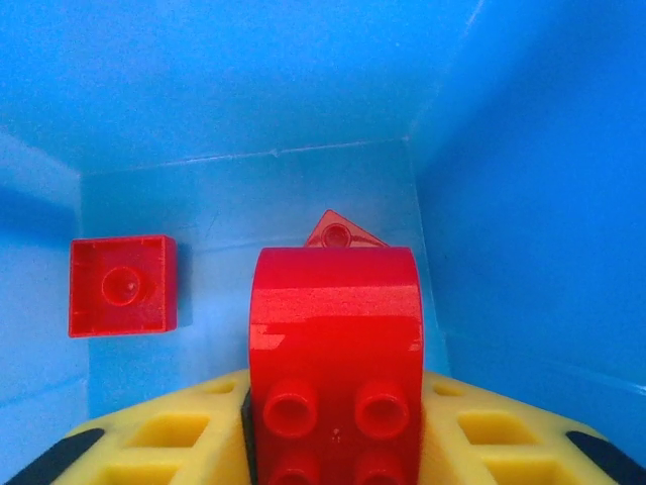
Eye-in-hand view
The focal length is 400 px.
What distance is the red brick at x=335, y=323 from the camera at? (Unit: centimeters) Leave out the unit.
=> 7.0
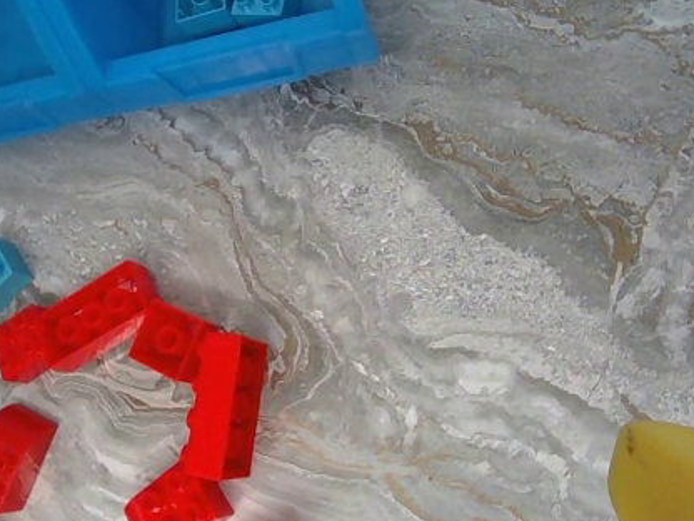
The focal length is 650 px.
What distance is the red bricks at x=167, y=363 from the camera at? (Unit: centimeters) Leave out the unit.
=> 31.7
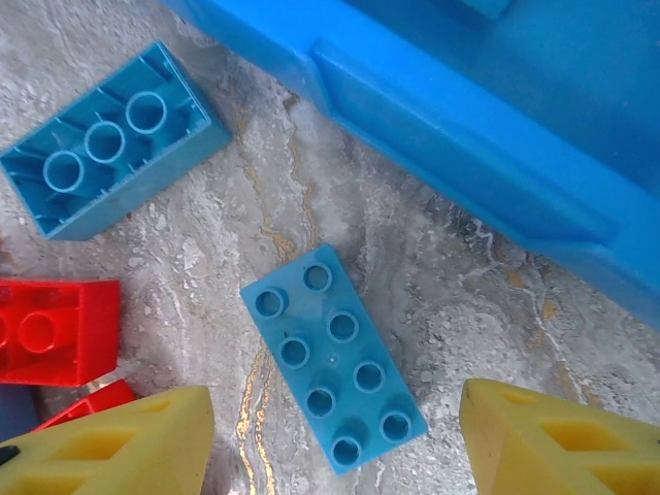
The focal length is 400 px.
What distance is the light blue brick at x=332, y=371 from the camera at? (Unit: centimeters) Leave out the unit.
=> 12.0
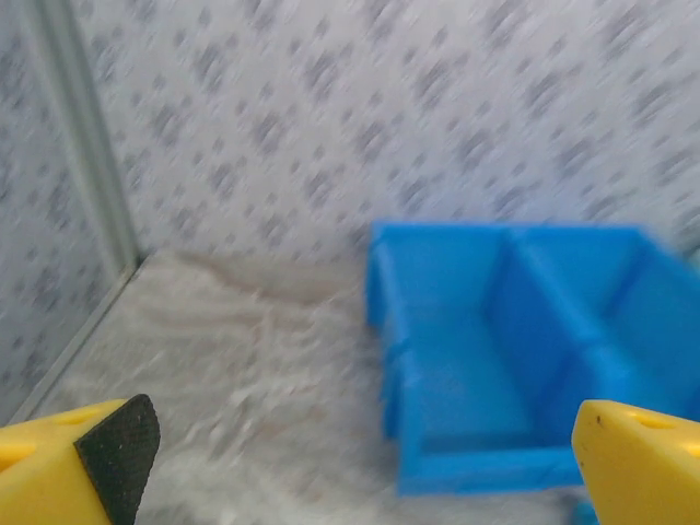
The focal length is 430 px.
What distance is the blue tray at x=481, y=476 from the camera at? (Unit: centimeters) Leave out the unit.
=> 30.1
